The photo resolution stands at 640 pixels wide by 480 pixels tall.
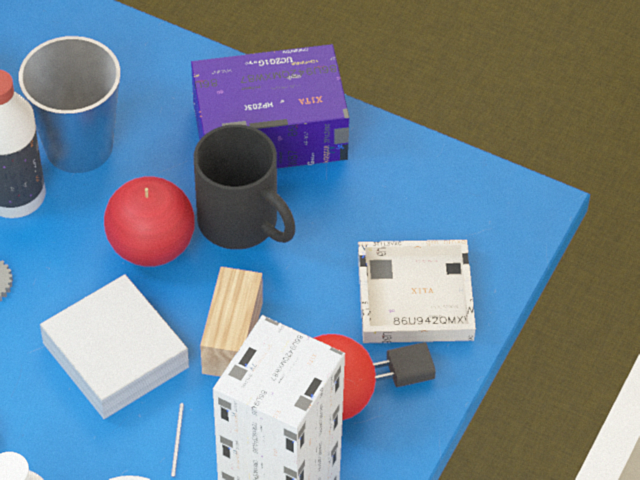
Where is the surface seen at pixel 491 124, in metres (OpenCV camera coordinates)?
(0.226, -0.152, 2.719)

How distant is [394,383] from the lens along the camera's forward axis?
1.767m

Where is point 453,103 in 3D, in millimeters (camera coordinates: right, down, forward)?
(177, -181, 2739)

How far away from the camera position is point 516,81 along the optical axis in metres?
2.763

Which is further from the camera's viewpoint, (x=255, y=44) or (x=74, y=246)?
(x=255, y=44)

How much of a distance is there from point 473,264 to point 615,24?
1066mm

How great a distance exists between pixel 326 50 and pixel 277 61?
4.7 centimetres

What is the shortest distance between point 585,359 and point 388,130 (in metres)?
0.675

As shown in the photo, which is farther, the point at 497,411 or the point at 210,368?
the point at 497,411

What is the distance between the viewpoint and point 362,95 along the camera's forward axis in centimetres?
274.5

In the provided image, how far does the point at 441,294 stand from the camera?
1.820 m

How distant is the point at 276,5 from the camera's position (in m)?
2.838

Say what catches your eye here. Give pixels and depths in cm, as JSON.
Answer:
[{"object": "mug", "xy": [243, 205], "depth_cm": 179.8}]

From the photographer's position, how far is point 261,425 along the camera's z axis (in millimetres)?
1536

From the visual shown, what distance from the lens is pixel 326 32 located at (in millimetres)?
2810

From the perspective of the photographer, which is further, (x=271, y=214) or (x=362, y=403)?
(x=271, y=214)

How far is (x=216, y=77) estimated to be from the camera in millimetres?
1885

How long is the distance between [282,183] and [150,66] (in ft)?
0.622
